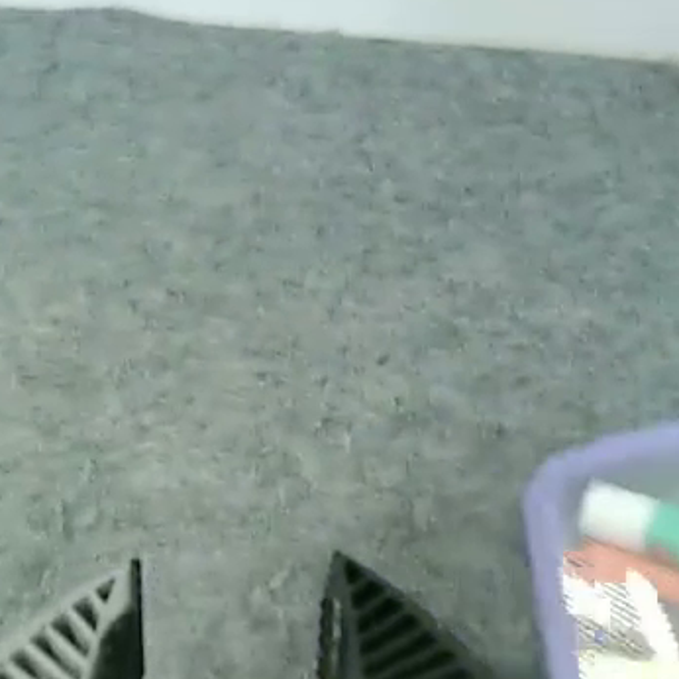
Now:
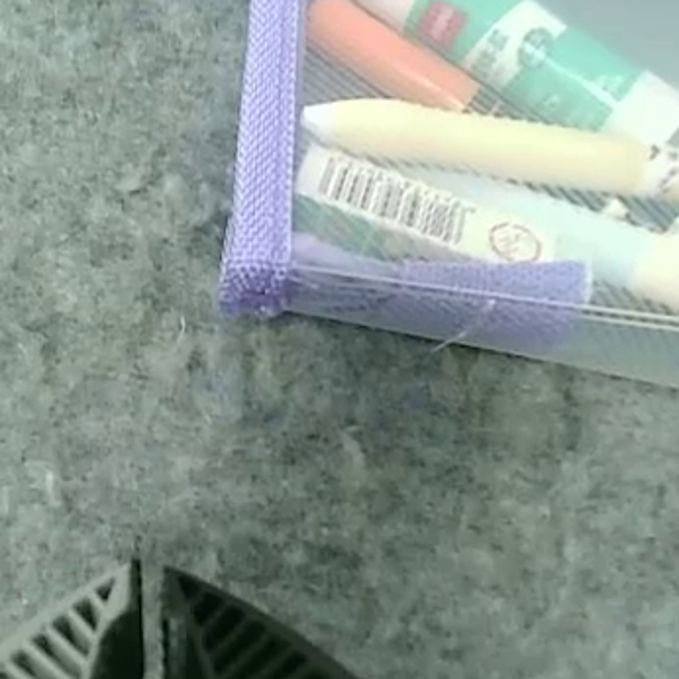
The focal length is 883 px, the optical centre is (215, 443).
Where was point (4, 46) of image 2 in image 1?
[206, 485]
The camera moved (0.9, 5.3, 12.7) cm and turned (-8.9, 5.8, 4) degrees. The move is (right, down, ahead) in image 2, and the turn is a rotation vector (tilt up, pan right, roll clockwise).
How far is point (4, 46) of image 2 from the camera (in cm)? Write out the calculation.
Match in image 1: (206, 485)
Lens distortion: small
With the camera's turn undone = (206, 485) rotated by (8.9, -5.8, -4) degrees = (114, 351)
Disparity in y = 351 - 46 = 305 px
Pixels from centre = 351 - 443 = -92 px
Depth = (focal length * move down - pixels from centre * move ahead) / disparity = (883 * 5.3 - (-92) * 12.7) / 305 = (4679.9 - (-1168.4)) / 305 = 5848.3 / 305 = 19.2 cm
